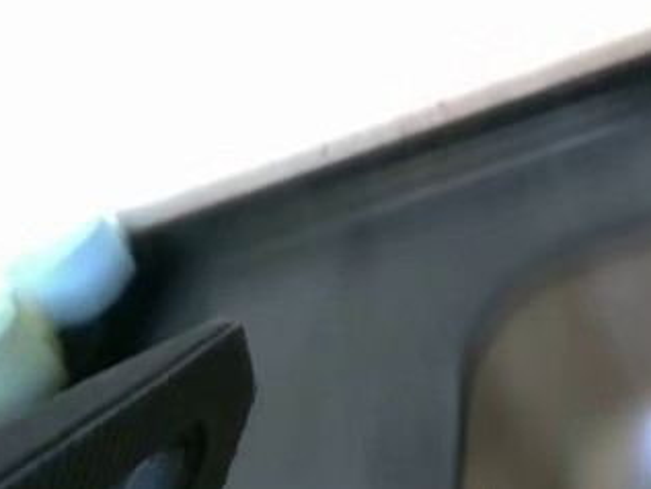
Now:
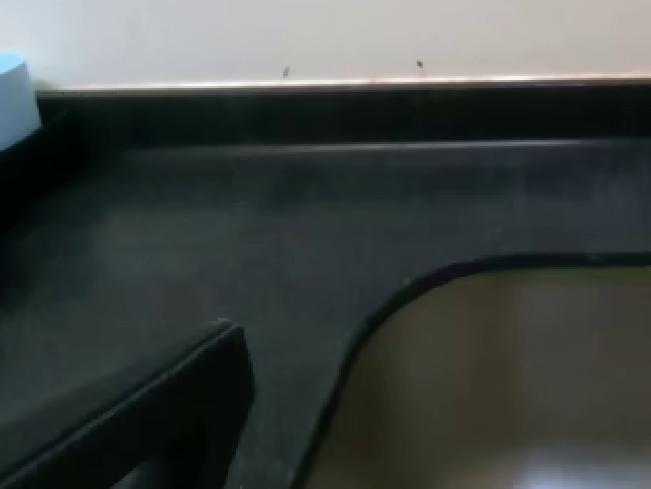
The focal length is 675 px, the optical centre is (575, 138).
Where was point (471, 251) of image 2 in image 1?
[541, 268]
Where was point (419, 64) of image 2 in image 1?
[440, 104]
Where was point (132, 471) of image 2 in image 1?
on the gripper
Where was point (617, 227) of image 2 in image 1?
out of view
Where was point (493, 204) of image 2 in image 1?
[548, 215]
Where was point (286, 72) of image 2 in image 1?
[325, 147]
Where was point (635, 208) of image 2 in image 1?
out of view
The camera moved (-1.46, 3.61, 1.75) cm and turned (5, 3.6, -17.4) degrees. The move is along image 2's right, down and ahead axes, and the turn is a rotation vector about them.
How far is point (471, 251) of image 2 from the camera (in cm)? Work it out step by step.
Same point in image 1: (541, 268)
Lens distortion: small
With the camera's turn undone = (541, 268) rotated by (-5, -3.6, 17.4) degrees = (450, 307)
Parallax in y = 307 - 251 = 56 px
Pixels from centre = 307 - 138 = 169 px
Depth = (focal length * move down - pixels from centre * move ahead) / parallax = (675 * 3.61 - 169 * 1.75) / 56 = (2436.75 - 295.75) / 56 = 2141 / 56 = 38.2 cm
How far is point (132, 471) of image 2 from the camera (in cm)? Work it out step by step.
Same point in image 1: it moves with the camera, so can't triangulate
Estimated depth ≈ 7.2 cm
